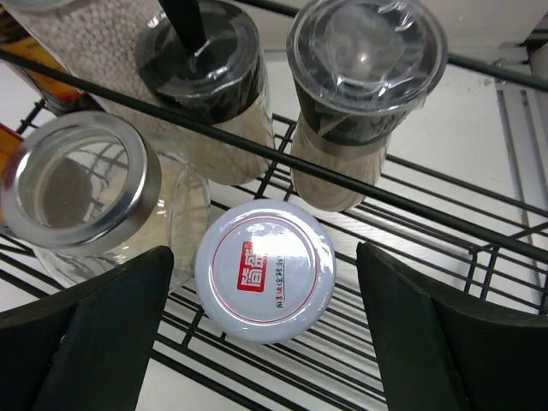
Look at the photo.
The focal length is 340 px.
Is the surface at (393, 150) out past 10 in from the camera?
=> yes
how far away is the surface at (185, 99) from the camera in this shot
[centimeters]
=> 15.4 cm
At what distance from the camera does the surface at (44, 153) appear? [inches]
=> 6.0 in
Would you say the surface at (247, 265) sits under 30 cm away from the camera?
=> yes
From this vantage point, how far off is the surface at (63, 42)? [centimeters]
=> 15.6 cm
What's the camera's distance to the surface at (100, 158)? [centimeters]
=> 15.1 cm
